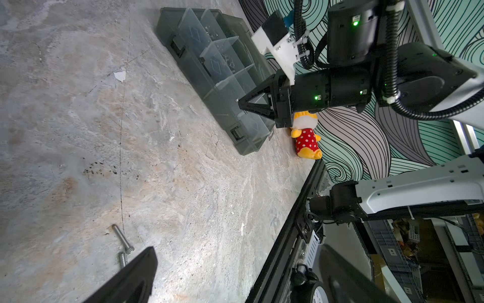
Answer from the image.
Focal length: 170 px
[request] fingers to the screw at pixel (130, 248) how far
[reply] 6.8 inches
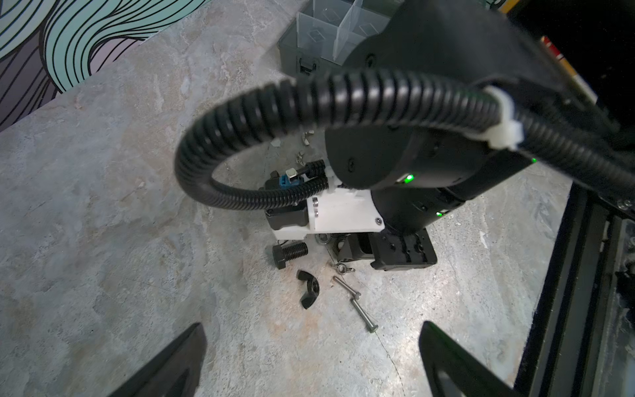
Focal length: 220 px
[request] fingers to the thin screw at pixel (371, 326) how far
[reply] 7.4 inches
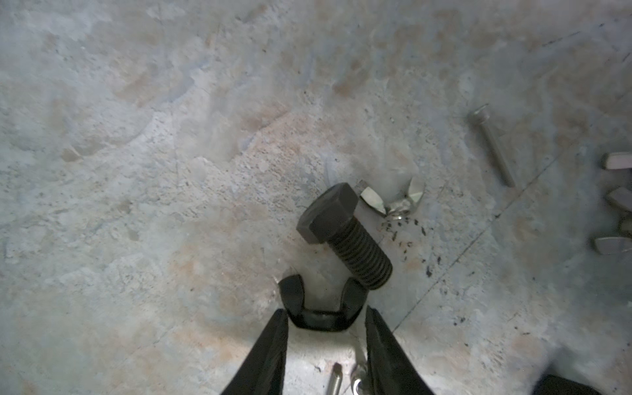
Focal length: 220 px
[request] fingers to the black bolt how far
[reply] 1.8 inches
